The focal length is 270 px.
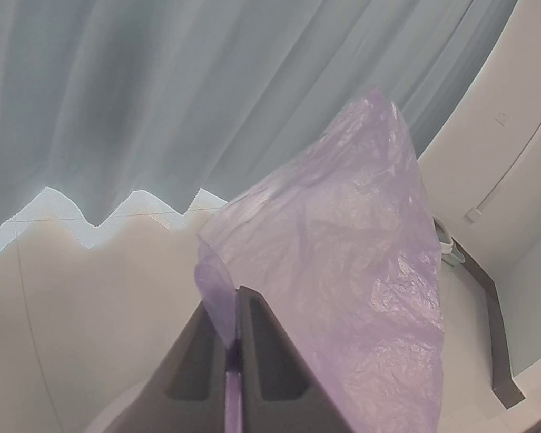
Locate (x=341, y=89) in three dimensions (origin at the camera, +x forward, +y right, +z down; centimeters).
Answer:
(66.1, 19.4, -32.2)

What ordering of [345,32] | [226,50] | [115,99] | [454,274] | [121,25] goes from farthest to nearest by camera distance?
1. [454,274]
2. [345,32]
3. [226,50]
4. [115,99]
5. [121,25]

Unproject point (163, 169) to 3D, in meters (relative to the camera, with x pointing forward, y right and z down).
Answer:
(0.504, -0.211, -0.087)

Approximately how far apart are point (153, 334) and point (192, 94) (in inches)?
16.14

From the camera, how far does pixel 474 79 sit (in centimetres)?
138.8

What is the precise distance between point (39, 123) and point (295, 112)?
0.510 metres

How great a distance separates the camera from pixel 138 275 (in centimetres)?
48.0

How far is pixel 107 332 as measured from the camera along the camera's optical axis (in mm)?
375

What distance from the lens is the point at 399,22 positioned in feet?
1.901

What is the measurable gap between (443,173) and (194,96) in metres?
1.816

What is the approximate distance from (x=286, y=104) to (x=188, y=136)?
9.48 inches

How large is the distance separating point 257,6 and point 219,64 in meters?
0.115

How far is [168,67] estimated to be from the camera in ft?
0.980

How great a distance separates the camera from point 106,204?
42.3cm

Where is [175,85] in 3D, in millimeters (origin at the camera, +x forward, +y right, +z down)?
(367, -144, -198)

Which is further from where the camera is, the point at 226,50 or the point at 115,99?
the point at 226,50

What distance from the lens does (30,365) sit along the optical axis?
26.6cm

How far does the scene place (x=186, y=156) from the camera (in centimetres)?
49.6

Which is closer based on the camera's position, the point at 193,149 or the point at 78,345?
the point at 78,345

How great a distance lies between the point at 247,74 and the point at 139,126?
20.2 cm

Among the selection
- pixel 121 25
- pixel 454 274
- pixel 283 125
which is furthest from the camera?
pixel 454 274

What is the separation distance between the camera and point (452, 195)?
170.7 centimetres

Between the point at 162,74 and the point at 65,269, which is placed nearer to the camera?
the point at 162,74
